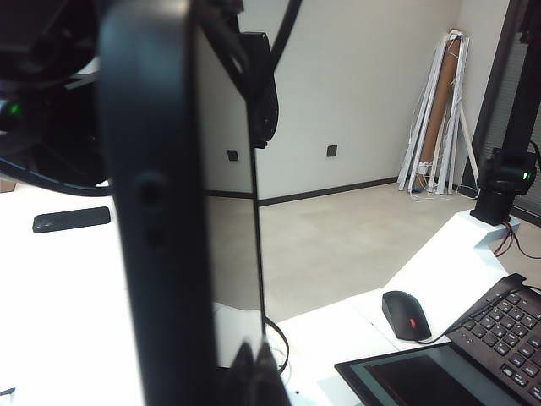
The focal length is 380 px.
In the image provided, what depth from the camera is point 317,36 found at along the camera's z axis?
277.0 centimetres

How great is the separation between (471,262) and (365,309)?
0.214 m

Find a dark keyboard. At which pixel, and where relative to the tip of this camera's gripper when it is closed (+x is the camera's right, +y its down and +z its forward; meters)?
(499, 316), offset (0.365, 0.143, 0.525)

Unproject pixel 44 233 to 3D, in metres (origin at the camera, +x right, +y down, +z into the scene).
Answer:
(-0.541, 0.067, 0.895)

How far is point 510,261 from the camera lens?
264.0 centimetres

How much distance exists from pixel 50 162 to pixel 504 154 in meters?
0.755

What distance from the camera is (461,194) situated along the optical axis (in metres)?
3.643

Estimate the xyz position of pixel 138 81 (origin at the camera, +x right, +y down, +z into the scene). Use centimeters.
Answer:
(-2.5, -2.2, 6.8)

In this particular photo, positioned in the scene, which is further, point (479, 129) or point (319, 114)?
point (479, 129)

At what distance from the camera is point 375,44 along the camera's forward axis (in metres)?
3.058

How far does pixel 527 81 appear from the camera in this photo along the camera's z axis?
0.674 m

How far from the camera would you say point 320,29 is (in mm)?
2757

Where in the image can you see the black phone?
[182,185]

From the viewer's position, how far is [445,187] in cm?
372.2

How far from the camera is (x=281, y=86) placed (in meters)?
2.787

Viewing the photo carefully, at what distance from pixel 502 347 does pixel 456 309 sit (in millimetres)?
97

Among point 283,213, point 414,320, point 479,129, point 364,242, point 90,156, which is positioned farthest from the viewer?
point 479,129

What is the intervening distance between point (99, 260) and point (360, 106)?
110.85 inches

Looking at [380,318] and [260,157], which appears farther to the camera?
[260,157]
